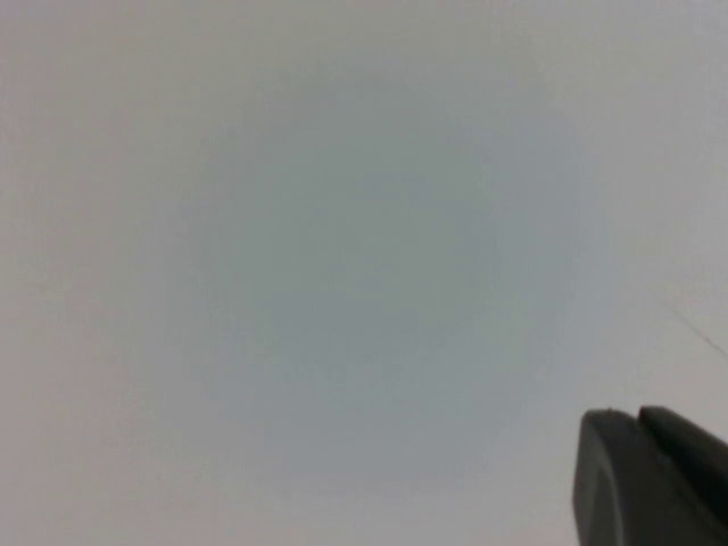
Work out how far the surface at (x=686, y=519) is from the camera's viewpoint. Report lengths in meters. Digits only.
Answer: 0.076
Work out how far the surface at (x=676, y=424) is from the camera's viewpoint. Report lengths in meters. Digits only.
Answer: 0.103
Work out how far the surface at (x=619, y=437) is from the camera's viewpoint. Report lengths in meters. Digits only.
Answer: 0.098
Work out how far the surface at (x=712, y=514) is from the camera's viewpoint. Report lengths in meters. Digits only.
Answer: 0.081
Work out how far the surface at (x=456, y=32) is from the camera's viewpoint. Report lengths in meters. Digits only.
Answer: 0.327
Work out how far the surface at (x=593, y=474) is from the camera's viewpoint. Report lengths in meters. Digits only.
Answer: 0.102
